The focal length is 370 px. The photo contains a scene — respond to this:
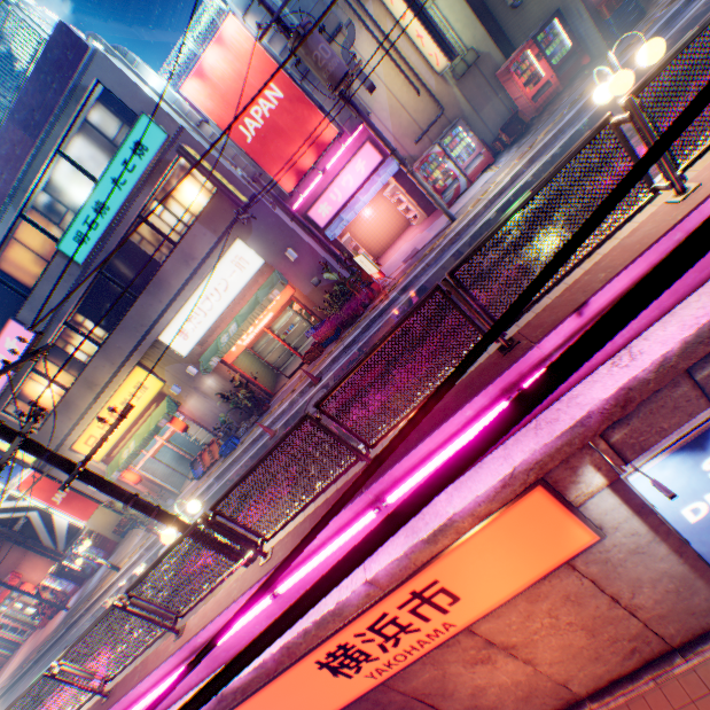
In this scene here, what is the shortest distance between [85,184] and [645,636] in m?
19.7

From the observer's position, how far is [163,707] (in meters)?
6.98

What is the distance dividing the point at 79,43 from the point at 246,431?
47.3 feet

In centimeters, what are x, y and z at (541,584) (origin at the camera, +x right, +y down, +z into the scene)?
(296, 364, 584)

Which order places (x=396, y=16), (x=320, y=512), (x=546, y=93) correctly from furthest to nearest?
(x=546, y=93) > (x=396, y=16) > (x=320, y=512)

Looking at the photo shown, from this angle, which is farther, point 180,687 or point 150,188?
point 150,188

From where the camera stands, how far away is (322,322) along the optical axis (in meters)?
14.9

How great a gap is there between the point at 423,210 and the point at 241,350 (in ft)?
32.7

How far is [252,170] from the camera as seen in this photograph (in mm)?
13962

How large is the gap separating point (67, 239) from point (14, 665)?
2850cm

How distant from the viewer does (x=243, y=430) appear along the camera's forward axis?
16.4 meters

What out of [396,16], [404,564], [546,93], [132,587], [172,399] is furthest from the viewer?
[172,399]

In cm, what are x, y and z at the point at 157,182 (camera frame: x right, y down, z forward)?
(-688, -598, 1271)

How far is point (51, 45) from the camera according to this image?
434 inches

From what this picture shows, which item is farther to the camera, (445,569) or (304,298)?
(304,298)

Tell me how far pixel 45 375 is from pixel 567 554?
19070 mm

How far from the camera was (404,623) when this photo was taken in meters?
5.72

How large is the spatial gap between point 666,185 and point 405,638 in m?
7.19

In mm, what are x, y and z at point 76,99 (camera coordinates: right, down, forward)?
(-8894, -8142, 11608)

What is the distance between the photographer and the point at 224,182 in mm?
12258

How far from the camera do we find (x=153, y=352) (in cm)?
1544

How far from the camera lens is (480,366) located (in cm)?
501

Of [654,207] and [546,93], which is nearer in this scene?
[654,207]
